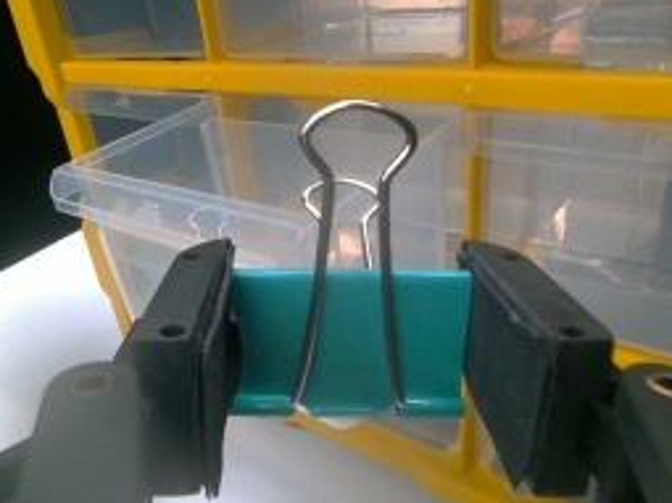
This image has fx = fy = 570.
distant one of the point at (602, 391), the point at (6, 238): The point at (6, 238).
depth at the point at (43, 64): 12.5 inches.
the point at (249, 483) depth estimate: 12.4 inches.
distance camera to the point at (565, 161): 7.1 inches.
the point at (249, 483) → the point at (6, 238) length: 46.4 inches.
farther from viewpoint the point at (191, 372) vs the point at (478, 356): The point at (478, 356).
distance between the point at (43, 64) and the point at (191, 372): 12.5 inches.
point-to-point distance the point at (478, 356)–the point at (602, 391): 0.8 inches.
